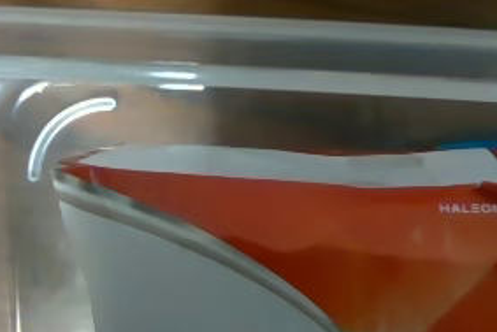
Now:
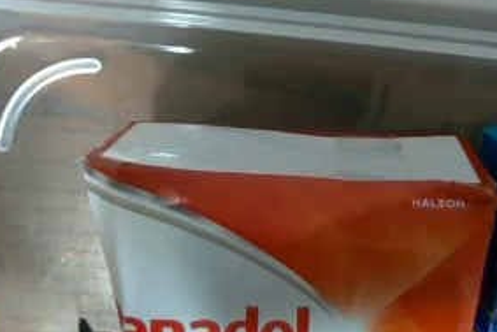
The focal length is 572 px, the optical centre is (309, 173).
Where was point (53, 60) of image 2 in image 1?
[74, 101]
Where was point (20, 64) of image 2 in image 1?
[46, 105]
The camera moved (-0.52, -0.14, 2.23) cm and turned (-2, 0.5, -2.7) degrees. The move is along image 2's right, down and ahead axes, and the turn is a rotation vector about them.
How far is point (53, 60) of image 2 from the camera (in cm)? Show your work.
Same point in image 1: (74, 101)
Lens distortion: small
Corrected for the turn = (74, 101) rotated by (2, -0.5, 2.7) degrees = (71, 69)
Shift in x = 71 - 53 = 18 px
Pixels from centre = 71 - 309 = -238 px
Depth = (focal length · move right - pixels from centre · move ahead) / shift = (572 · (-0.52) - (-238) · 2.23) / 18 = (-297.44 - (-530.74)) / 18 = 233.3 / 18 = 13.0 cm
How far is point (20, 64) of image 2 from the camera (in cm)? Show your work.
Same point in image 1: (46, 105)
Lens distortion: small
Corrected for the turn = (46, 105) rotated by (2, -0.5, 2.7) degrees = (43, 72)
Shift in x = 43 - 20 = 23 px
Pixels from centre = 43 - 309 = -266 px
Depth = (focal length · move right - pixels from centre · move ahead) / shift = (572 · (-0.52) - (-266) · 2.23) / 23 = (-297.44 - (-593.18)) / 23 = 295.74 / 23 = 12.9 cm
